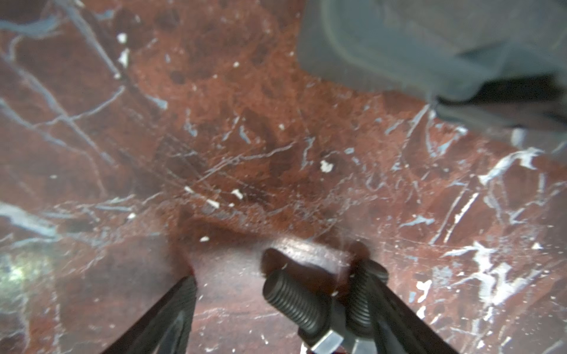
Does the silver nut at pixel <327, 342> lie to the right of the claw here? Yes
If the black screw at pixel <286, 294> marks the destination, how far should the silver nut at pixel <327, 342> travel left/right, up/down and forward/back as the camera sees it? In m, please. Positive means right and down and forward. [-0.019, -0.021, -0.001]
